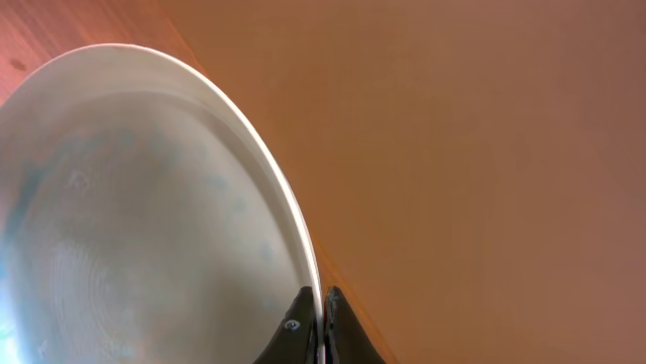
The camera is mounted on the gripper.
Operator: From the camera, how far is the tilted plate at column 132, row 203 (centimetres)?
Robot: 12.0 cm
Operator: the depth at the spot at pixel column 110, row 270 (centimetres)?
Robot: 13.0 cm
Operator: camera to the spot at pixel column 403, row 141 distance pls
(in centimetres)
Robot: 51.4 cm
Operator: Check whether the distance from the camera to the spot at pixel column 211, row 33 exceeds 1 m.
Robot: no
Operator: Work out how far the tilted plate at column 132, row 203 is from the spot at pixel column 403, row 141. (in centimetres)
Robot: 44.7 cm
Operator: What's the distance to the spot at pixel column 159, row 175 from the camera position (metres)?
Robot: 0.114 m
